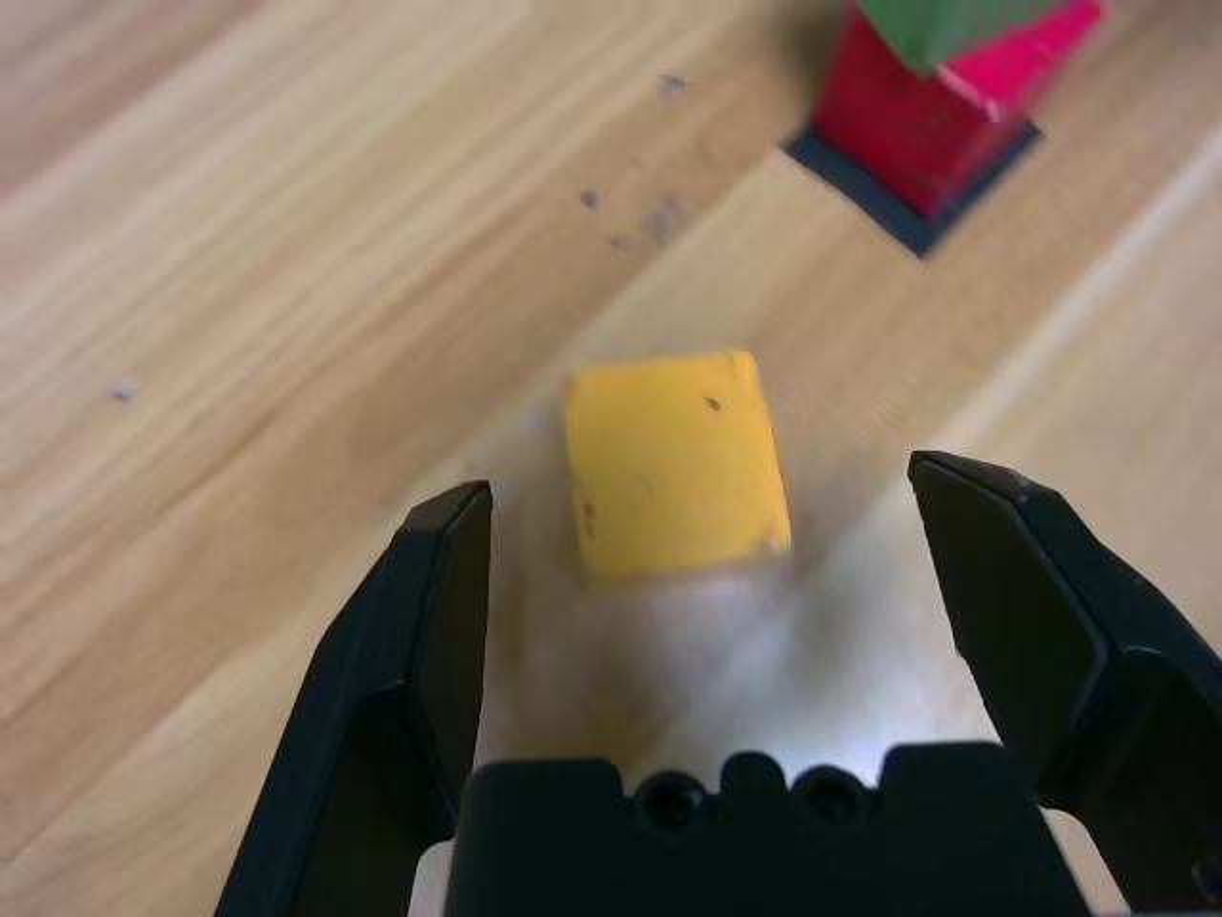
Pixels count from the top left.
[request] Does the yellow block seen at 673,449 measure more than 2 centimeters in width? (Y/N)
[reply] Y
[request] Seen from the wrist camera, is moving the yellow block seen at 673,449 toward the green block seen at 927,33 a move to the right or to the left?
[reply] Right
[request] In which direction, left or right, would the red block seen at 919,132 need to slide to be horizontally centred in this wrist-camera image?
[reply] Left
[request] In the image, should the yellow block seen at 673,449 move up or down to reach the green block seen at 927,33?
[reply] Up
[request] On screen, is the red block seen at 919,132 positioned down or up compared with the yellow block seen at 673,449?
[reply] Up
